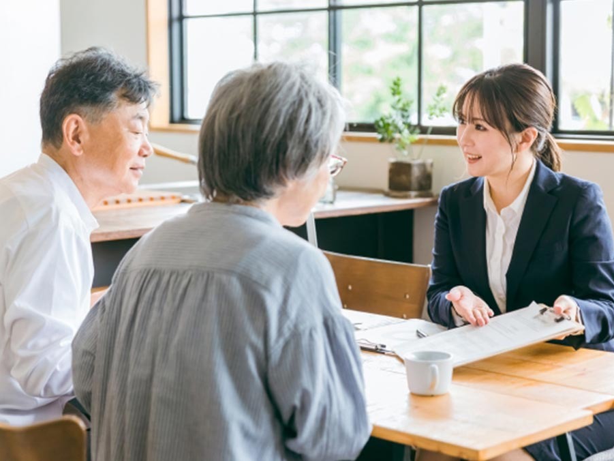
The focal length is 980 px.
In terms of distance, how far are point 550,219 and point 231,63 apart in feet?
10.7

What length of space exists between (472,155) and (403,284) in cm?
50

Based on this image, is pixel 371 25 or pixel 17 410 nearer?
pixel 17 410

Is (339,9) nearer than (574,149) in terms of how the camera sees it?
No

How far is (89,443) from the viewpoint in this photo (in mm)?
2062

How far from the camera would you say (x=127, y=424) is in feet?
4.69

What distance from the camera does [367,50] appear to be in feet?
15.3

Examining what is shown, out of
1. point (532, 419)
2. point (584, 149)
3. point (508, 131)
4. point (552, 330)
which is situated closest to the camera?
point (532, 419)

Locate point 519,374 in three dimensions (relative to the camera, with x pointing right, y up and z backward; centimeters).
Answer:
(42, -29, -194)

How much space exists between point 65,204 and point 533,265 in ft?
3.62

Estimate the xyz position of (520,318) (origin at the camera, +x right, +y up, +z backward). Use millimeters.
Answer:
(460, -190, -2116)

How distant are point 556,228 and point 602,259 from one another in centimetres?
13

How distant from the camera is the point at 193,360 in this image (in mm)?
1354

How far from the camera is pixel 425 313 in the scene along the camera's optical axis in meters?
4.15

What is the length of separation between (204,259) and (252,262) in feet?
0.24

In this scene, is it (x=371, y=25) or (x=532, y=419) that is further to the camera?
(x=371, y=25)

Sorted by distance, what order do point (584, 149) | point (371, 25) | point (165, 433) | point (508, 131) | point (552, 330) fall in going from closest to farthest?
1. point (165, 433)
2. point (552, 330)
3. point (508, 131)
4. point (584, 149)
5. point (371, 25)

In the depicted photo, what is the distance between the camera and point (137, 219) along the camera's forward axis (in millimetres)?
3430

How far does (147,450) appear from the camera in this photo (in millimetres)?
1407

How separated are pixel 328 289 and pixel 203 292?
0.17 m

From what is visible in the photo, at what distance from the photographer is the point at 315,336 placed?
134cm

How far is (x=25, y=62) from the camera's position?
471 centimetres

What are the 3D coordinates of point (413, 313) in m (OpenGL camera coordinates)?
(0.30, -0.23, -2.75)
